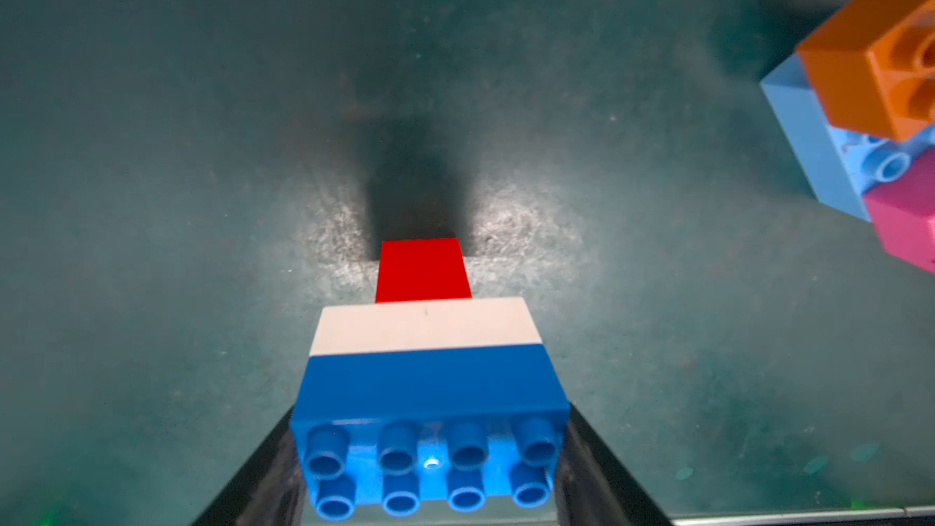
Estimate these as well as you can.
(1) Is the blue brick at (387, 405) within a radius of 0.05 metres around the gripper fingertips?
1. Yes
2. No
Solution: 1
